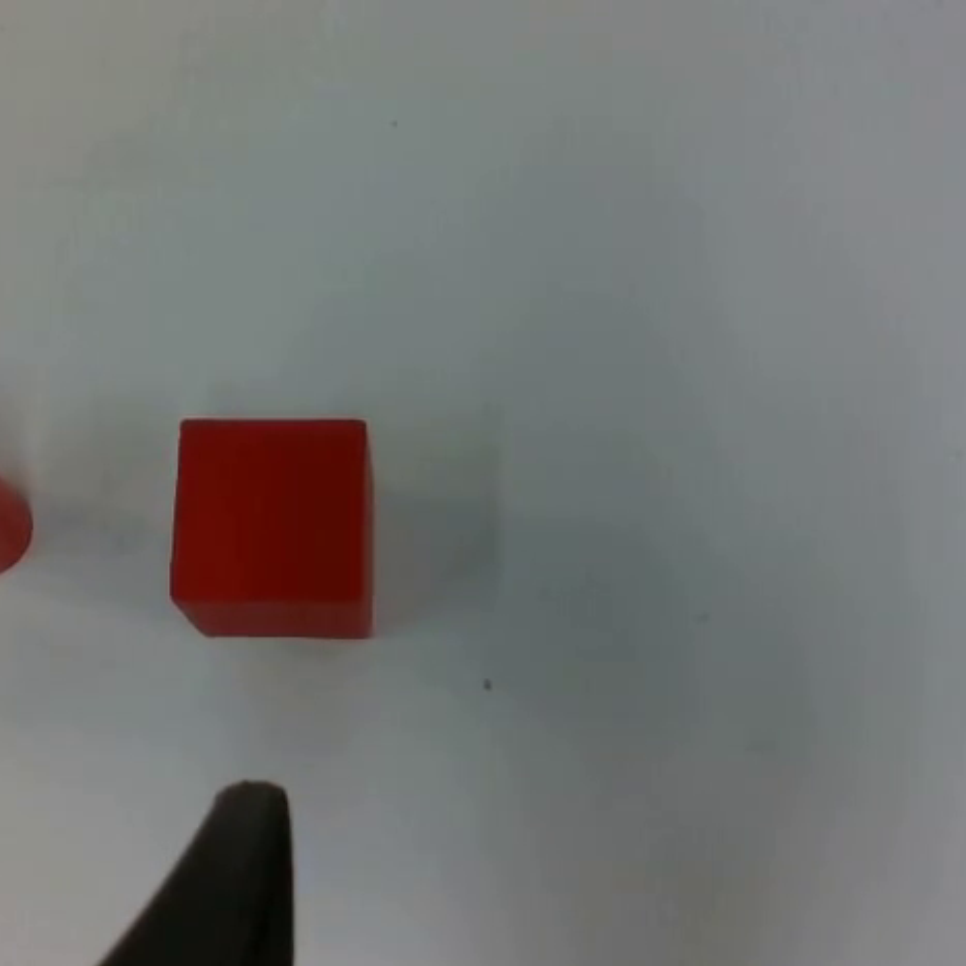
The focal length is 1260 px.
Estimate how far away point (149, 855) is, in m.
0.337
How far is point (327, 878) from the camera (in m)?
0.332
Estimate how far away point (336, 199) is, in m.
0.388
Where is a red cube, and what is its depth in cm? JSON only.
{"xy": [272, 511], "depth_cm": 30.6}
